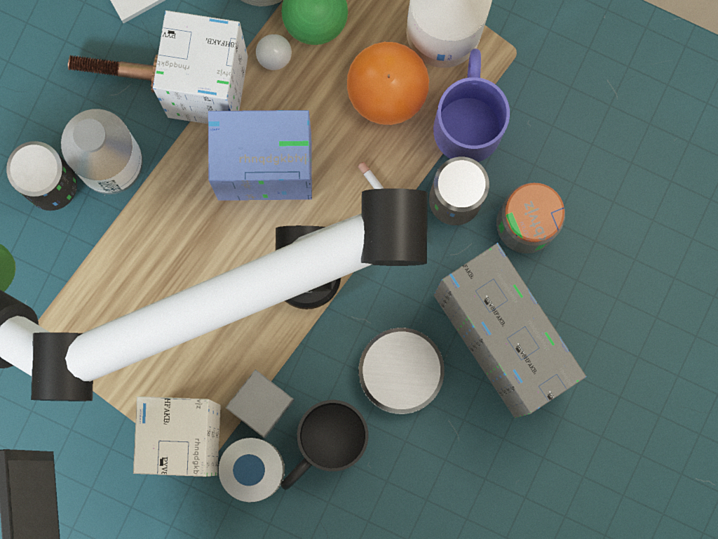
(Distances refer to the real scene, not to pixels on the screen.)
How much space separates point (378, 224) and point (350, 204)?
1.671ft

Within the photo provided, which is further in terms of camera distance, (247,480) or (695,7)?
(695,7)

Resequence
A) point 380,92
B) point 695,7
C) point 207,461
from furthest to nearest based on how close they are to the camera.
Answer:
point 695,7 → point 380,92 → point 207,461

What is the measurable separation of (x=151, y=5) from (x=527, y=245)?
0.456m

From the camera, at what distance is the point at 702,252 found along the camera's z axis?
7.669 ft

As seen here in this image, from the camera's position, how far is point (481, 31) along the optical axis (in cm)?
225.2

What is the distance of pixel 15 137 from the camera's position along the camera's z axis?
7.687 feet

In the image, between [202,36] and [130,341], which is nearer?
[130,341]

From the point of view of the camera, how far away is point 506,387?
7.177 ft

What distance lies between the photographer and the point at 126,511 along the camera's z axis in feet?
7.586

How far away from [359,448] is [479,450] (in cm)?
12.1

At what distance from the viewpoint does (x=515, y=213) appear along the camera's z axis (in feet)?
7.313

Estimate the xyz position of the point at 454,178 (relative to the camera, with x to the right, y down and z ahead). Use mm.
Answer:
(91, -87, 2207)

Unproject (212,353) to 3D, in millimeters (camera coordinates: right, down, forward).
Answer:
(-147, 84, 2323)

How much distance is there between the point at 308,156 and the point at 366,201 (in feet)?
1.128

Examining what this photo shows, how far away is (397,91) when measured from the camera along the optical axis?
2.272 metres

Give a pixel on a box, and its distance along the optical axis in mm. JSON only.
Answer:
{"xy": [507, 332], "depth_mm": 2126}

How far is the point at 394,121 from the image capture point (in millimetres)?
2298
